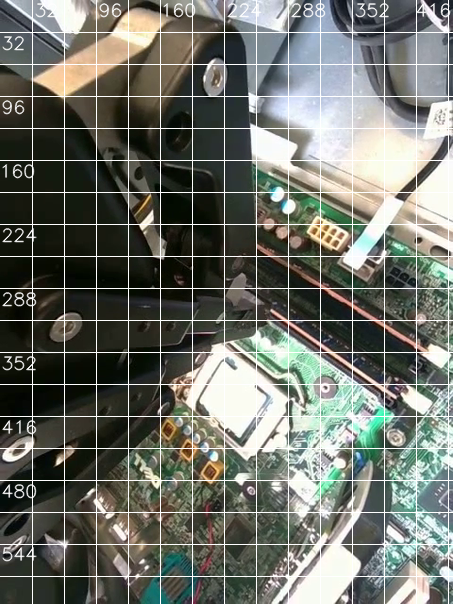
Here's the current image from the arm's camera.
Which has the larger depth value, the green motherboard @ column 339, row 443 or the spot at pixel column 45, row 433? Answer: the green motherboard @ column 339, row 443
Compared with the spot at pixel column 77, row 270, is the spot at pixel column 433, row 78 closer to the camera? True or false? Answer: false
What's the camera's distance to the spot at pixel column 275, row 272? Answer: approx. 19.8 cm
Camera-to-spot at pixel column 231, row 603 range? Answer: approx. 21.6 cm
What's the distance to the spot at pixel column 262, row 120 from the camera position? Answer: approx. 23.0 cm
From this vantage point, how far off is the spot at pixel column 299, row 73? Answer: approx. 22.1 cm
